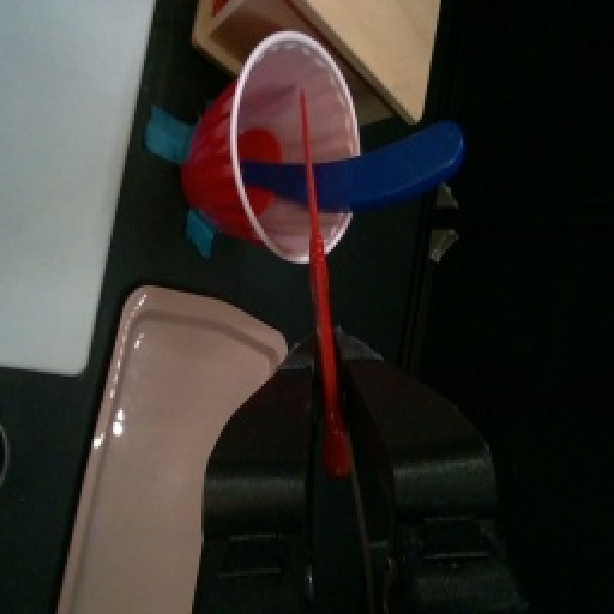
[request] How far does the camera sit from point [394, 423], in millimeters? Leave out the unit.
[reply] 83
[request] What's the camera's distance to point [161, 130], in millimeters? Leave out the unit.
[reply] 316
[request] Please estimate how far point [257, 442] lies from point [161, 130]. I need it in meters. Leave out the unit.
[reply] 0.294
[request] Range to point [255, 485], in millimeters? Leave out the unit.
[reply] 72
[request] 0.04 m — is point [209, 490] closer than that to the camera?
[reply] Nope.
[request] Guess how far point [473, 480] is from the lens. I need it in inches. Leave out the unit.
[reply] 2.8
